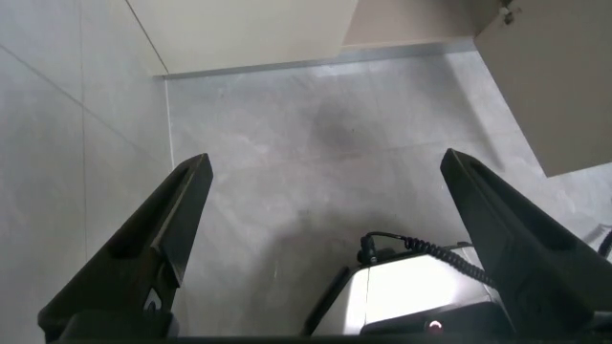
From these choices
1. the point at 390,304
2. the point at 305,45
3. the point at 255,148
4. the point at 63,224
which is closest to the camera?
the point at 63,224

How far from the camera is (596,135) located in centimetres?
60.5

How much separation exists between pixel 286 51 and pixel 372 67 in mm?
311

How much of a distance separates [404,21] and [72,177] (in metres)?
0.74

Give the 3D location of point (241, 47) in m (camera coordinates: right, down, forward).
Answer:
(-0.126, -0.258, 0.627)

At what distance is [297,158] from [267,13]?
0.34 metres

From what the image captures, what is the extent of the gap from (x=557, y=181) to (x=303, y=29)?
0.83 metres

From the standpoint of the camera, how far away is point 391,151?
0.83 meters

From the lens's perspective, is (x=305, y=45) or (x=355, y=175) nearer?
(x=305, y=45)

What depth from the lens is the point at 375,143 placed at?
2.710 ft

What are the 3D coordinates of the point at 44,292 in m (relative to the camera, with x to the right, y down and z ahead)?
(-0.235, 0.107, 0.280)

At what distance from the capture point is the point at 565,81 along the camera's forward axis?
62.4cm

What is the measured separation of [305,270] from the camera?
735 millimetres

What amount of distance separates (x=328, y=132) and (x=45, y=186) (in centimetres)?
61.2

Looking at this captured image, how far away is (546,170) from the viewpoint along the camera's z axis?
720 mm

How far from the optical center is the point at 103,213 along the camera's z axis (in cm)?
39.9

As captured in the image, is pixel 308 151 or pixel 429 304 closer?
pixel 429 304

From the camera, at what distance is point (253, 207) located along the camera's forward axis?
0.75 metres

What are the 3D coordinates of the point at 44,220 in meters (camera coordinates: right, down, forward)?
(-0.247, 0.043, 0.295)

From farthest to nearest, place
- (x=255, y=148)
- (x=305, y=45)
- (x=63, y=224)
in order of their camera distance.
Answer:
1. (x=255, y=148)
2. (x=305, y=45)
3. (x=63, y=224)

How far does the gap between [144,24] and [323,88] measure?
0.45 metres

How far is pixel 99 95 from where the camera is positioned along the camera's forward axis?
1.426 ft

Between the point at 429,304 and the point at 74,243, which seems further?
the point at 429,304
